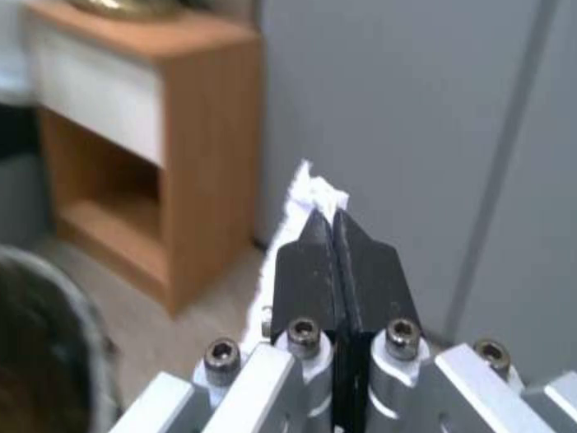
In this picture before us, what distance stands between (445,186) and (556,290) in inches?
10.77

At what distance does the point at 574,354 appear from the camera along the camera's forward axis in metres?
0.829

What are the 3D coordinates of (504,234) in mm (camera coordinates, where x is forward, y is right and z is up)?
(813, 443, -27)

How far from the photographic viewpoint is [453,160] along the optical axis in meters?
0.804

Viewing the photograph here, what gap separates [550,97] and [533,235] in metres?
0.212

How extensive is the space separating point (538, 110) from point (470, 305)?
35.9 cm

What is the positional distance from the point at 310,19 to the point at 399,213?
0.371 meters

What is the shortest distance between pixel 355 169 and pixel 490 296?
0.367 meters

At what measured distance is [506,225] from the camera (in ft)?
2.639

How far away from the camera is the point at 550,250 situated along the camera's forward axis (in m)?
0.783

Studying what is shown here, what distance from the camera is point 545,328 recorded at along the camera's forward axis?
84.8 cm

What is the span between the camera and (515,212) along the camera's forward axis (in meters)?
0.786

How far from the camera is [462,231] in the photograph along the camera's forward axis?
0.853m

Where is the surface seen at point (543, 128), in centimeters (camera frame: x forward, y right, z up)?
(70.4, 45.1, 11.7)

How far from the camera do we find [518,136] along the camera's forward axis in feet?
2.385

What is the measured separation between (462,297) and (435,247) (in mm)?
111

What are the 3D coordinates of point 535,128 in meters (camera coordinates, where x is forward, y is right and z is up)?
(0.710, 0.440, 0.117)

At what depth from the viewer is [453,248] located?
2.887ft
